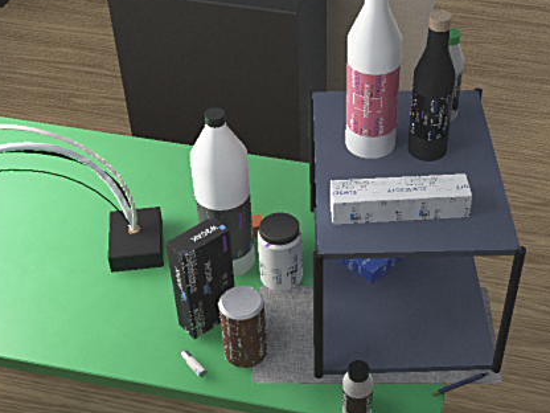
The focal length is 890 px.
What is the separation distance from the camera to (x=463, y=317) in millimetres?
1425

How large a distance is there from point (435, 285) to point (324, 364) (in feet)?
0.815

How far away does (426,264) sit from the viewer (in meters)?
1.516

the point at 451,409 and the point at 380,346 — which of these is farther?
the point at 451,409

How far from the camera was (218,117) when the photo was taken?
4.417 feet

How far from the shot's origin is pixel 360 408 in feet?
4.198

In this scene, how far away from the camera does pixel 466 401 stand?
2.421 m

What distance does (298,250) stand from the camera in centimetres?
145.1

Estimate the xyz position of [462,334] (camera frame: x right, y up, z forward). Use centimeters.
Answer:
(29.7, -20.3, 139.9)

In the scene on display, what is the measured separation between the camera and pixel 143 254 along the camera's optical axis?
1528 mm

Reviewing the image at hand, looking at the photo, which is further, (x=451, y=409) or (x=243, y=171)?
(x=451, y=409)

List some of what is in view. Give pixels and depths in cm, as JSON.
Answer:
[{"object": "box", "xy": [200, 274], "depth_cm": 135.5}, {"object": "bottle", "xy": [432, 93], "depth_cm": 124.4}, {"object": "can", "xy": [243, 326], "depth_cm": 131.3}]

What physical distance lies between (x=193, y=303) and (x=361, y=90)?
41.6 cm

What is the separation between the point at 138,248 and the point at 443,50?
24.85 inches

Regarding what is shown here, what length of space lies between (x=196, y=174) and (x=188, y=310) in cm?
21.0

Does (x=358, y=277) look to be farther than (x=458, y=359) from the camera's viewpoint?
Yes

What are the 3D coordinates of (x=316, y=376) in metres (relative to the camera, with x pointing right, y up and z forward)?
(0.063, -0.259, 1.360)

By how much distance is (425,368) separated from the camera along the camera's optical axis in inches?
53.43
